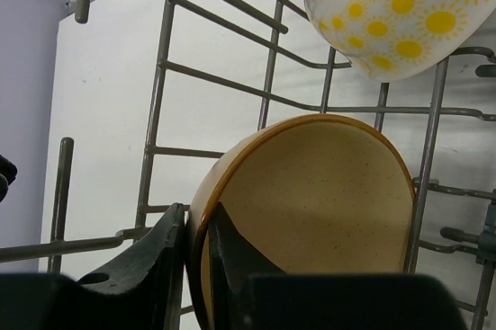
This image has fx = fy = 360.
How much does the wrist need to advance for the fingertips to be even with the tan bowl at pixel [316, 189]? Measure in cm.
~2 centimetres
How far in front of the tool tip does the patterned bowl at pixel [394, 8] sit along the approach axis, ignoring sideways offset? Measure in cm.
~7 centimetres
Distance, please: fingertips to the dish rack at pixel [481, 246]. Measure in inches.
~6 inches
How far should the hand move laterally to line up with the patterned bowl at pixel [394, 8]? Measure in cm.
8 centimetres right
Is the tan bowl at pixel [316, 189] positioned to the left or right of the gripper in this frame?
right
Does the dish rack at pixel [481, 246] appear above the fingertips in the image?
no
